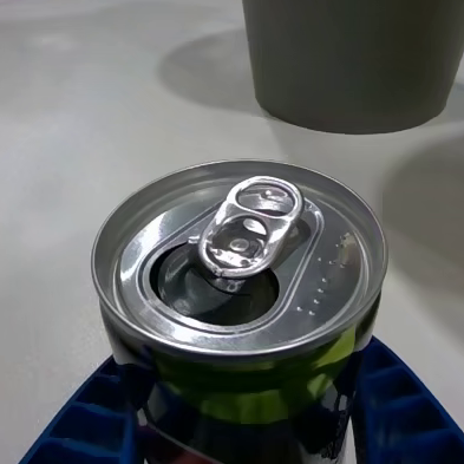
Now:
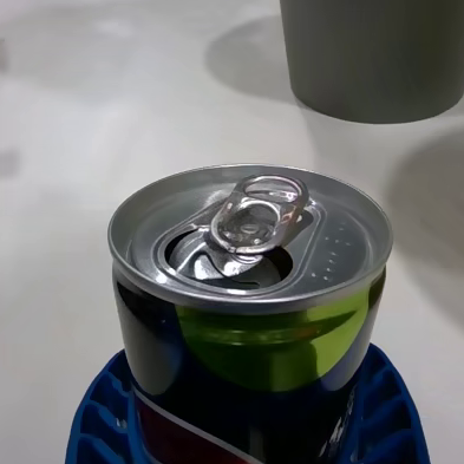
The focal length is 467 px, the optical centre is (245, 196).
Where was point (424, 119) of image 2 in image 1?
[406, 128]
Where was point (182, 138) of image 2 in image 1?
[133, 152]
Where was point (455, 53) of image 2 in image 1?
[438, 54]
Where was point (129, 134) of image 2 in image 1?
[69, 148]
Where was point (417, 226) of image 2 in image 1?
[418, 243]
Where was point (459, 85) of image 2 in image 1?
[442, 91]
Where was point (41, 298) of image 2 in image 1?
out of view
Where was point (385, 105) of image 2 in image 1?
[364, 112]
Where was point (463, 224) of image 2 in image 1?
out of view
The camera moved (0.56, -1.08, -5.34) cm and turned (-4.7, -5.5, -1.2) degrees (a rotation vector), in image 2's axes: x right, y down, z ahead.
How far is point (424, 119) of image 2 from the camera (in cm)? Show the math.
Same point in image 1: (406, 128)
Lens distortion: small
Without the rotation = (406, 128) rotated by (4.7, 5.5, 1.2) degrees = (463, 89)
Parallax in x = 463 - 424 = 39 px
Pixels from centre = 463 - 245 = 218 px
Depth = (focal length · move right - pixels from centre · move ahead) / parallax = (467 · 0.56 - 218 · (-5.34)) / 39 = (261.52 - (-1164.12)) / 39 = 1425.64 / 39 = 36.6 cm
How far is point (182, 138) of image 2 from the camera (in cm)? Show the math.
Same point in image 1: (133, 152)
Lens distortion: small
Without the rotation = (133, 152) rotated by (4.7, 5.5, 1.2) degrees = (180, 112)
Parallax in y = 112 - 138 = -26 px
Pixels from centre = 112 - 196 = -84 px
Depth = (focal length · move down - pixels from centre · move ahead) / parallax = (467 · (-1.08) - (-84) · (-5.34)) / (-26) = (-504.36 - 448.56) / (-26) = -952.92 / (-26) = 36.7 cm
